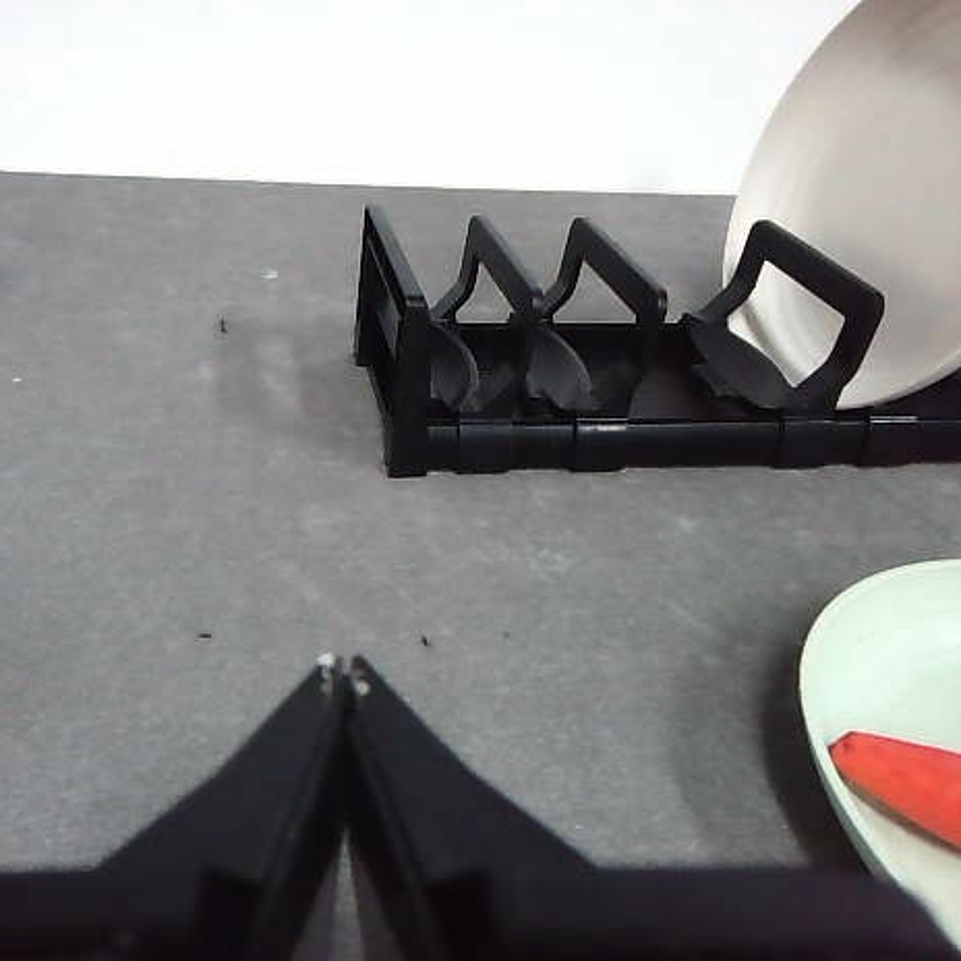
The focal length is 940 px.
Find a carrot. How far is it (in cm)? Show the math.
Location: (928, 785)
Edges: (905, 819), (921, 744)
Span in the image = sqrt((921 - 905)**2 + (819 - 744)**2) = 77 px
Actual span ~ 2.1 cm
Depth = focal length * actual span / span in the image = 940 * 2.1 / 77 = 25.6 cm
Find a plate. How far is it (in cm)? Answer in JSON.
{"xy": [872, 154], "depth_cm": 45.4}
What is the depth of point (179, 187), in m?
0.71
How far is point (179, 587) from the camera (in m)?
0.33
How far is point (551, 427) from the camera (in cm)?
40.2
